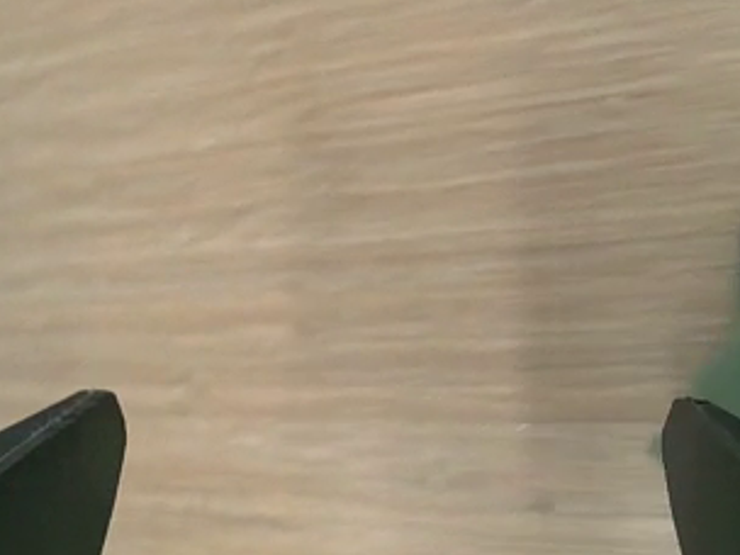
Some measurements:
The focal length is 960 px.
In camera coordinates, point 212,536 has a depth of 34.8 cm.
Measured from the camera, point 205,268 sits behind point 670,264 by 7.9 cm.
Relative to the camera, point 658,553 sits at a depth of 27.5 cm.
